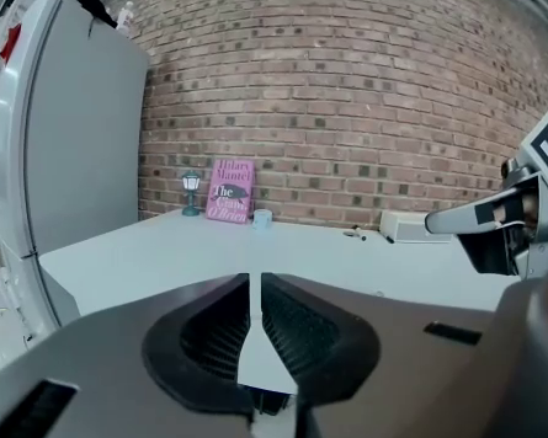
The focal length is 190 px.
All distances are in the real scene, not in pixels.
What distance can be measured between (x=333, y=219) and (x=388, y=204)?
23.6 centimetres

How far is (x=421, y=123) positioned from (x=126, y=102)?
1.233m

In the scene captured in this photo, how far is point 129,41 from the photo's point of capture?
0.408 meters

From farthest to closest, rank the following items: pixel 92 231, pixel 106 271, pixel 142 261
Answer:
pixel 92 231, pixel 142 261, pixel 106 271

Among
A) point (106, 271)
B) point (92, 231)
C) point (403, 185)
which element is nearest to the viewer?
point (106, 271)

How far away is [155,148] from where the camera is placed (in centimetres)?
72.9

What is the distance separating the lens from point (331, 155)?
674 mm

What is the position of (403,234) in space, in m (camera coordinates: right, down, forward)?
(0.433, 0.064, 0.575)

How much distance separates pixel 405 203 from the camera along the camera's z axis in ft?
2.277

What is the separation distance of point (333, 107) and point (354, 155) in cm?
20.4

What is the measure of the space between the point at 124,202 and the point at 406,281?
3.272 ft

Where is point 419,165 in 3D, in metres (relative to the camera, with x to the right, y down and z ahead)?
(0.602, -0.195, 0.649)

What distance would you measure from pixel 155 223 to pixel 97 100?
0.504 m

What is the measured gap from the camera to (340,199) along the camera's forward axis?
71.5 cm

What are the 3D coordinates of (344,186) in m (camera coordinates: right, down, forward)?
(0.275, -0.121, 0.701)

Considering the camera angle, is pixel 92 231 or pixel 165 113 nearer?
pixel 92 231

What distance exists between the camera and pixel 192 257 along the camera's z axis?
0.414 metres

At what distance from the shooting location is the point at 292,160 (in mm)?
693

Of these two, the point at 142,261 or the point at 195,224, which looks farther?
the point at 195,224

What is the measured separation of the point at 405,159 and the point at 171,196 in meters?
1.025

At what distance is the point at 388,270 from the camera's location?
0.424 meters

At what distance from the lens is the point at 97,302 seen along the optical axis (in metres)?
0.218

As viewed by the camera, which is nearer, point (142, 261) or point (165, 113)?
point (142, 261)
